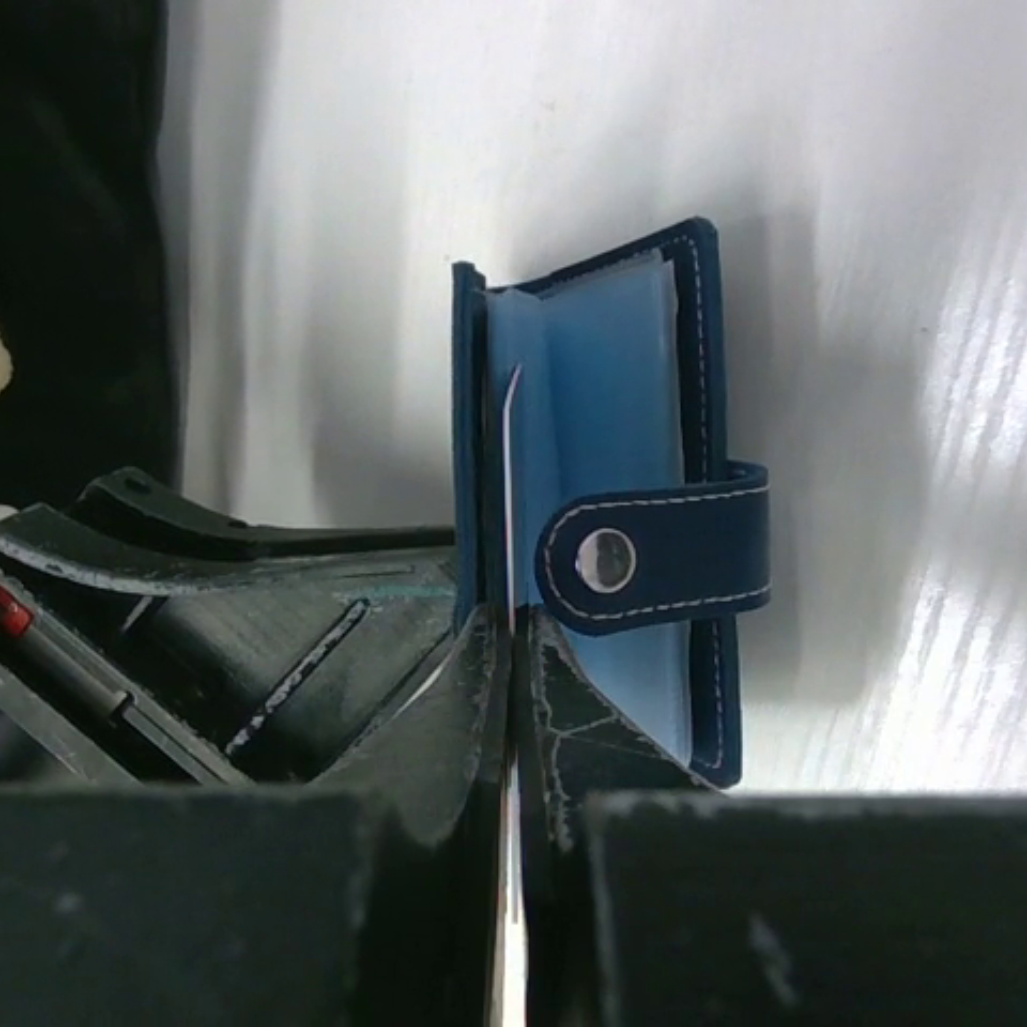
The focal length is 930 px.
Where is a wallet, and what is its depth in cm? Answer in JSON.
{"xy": [610, 508], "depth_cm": 14.2}
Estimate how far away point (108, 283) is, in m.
0.34
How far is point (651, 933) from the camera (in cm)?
3.1
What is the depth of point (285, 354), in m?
0.31
